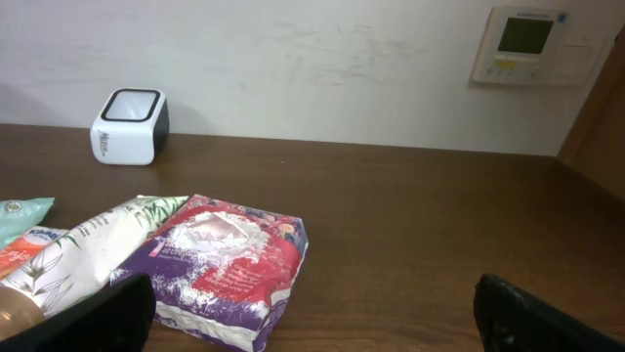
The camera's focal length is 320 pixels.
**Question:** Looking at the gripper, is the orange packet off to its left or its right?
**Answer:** left

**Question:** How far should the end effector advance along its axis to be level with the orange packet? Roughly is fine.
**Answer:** 7 inches

